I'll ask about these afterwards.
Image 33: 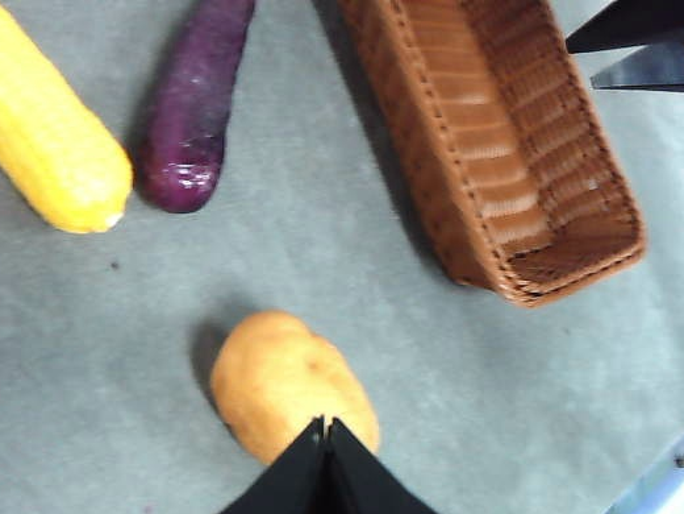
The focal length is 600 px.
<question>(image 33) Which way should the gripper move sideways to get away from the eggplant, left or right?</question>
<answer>right</answer>
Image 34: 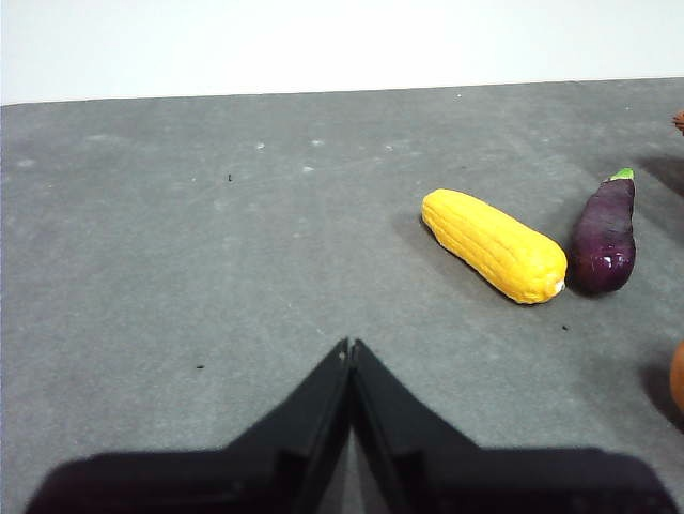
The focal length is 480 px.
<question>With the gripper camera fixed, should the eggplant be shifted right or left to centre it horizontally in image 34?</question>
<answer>left</answer>
